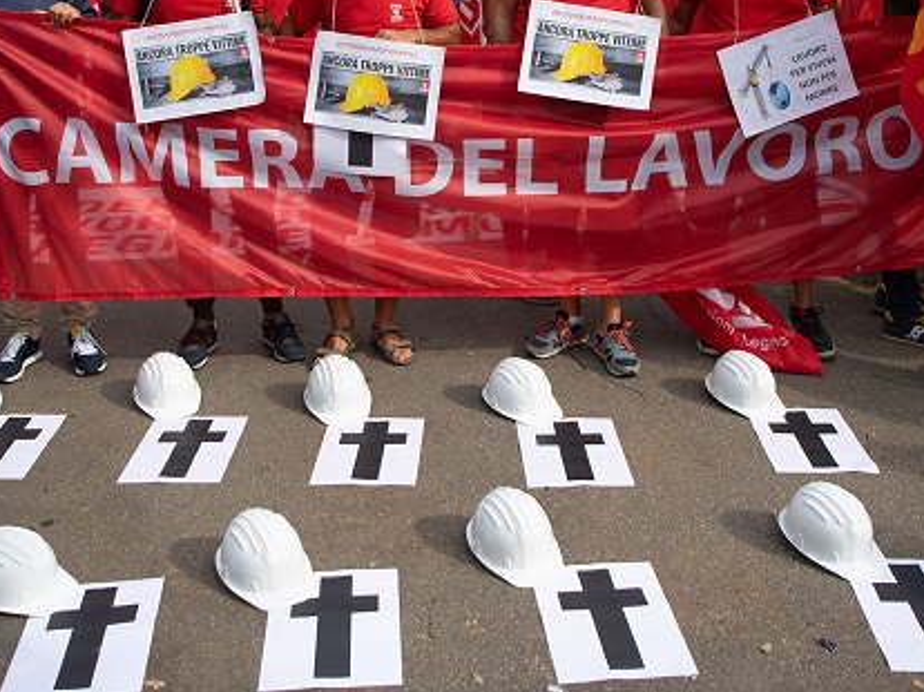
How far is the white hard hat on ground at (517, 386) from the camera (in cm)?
462.5
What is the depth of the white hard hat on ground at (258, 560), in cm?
343.9
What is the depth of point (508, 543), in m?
3.559
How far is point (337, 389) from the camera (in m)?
4.672
